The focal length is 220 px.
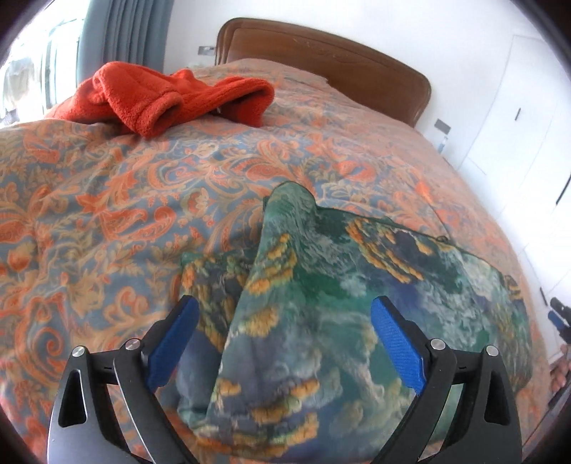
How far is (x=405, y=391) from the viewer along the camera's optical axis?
11.7cm

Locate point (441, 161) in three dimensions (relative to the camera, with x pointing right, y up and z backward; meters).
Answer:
(0.828, 0.400, -0.898)

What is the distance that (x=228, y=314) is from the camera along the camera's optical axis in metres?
0.15

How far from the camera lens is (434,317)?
16.7cm

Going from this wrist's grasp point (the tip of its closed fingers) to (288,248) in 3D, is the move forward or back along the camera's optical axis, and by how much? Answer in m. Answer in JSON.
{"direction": "forward", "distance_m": 0.043}

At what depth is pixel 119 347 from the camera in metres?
0.12

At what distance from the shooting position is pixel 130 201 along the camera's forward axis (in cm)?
23.0

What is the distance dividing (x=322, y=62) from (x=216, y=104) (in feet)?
4.09

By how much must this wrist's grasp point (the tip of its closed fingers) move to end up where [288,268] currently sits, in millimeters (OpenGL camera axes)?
(3, 12, -31)

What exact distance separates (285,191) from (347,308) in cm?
12.9

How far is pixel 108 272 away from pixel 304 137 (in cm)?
45.1

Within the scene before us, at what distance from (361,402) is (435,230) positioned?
40.4 centimetres

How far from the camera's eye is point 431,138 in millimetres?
1518

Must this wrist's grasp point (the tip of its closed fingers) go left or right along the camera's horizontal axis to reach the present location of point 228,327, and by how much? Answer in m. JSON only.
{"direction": "left", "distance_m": 0.041}

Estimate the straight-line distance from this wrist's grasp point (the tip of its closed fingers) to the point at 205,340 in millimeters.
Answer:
66

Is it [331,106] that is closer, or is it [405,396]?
[405,396]

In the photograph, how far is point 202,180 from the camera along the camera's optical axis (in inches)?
10.87

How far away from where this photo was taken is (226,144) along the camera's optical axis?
14.58 inches

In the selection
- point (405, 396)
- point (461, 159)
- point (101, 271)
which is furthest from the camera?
point (461, 159)

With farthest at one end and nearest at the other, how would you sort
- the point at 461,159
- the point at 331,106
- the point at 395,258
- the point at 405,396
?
1. the point at 461,159
2. the point at 331,106
3. the point at 395,258
4. the point at 405,396

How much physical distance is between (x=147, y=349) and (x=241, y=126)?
480 millimetres

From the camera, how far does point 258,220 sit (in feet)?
0.89

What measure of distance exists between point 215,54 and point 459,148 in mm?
2259

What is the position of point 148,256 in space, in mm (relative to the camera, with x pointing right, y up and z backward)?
(-138, -19, -192)

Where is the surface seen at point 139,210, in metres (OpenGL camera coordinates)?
(-0.178, 0.033, -0.224)

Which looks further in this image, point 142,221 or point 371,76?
point 371,76
